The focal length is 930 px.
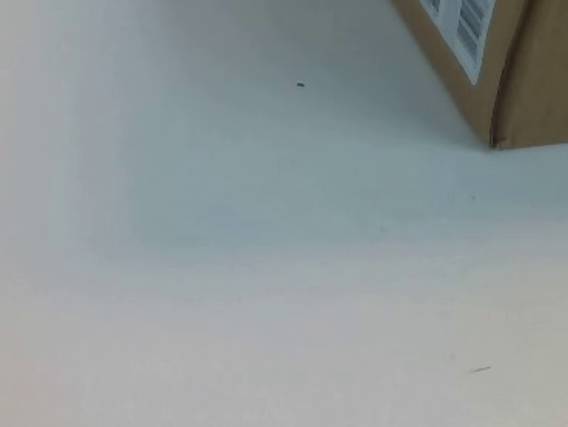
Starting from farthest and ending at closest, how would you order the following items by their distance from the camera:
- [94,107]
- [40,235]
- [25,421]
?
1. [94,107]
2. [40,235]
3. [25,421]

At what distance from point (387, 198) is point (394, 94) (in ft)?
0.20

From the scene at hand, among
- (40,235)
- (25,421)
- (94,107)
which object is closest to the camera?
(25,421)

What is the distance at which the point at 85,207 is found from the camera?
0.996ft

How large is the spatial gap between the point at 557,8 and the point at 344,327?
122mm

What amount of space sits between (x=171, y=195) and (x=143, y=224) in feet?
0.05

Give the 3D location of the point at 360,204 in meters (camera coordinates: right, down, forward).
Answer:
(0.026, -0.003, 0.311)

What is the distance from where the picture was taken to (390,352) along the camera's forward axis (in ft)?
0.87

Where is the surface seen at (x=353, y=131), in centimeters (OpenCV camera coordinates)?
(2.5, -3.0, 34.0)

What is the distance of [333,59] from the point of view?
37.5cm

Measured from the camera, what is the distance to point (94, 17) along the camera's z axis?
1.274 ft

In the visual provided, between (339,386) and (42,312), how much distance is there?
0.288 feet

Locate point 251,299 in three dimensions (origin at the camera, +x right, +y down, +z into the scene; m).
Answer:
(-0.010, 0.026, 0.277)

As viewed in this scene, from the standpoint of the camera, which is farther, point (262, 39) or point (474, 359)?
point (262, 39)

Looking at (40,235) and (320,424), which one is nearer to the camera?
(320,424)

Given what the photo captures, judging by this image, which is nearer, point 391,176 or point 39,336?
point 39,336

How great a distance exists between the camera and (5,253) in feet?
0.94

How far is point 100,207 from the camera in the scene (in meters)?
0.30

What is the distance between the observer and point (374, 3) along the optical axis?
1.340ft

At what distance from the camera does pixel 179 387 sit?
0.25 metres

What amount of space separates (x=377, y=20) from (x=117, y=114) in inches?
4.92

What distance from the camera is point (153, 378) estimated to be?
254 mm

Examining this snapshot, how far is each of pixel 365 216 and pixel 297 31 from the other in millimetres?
115
